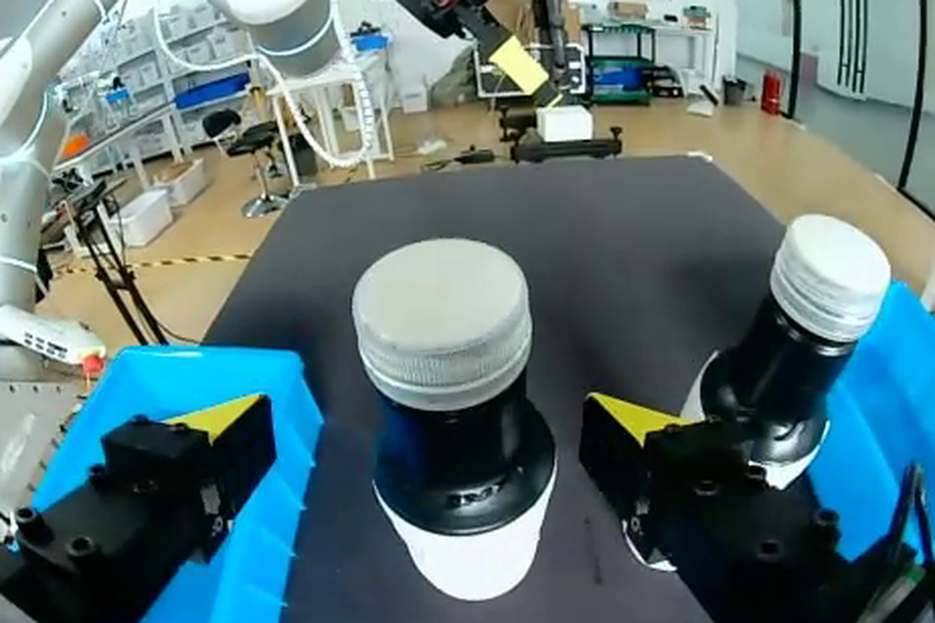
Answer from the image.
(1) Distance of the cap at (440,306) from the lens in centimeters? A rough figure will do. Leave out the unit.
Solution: 9
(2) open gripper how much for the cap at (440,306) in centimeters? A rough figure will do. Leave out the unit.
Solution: 3
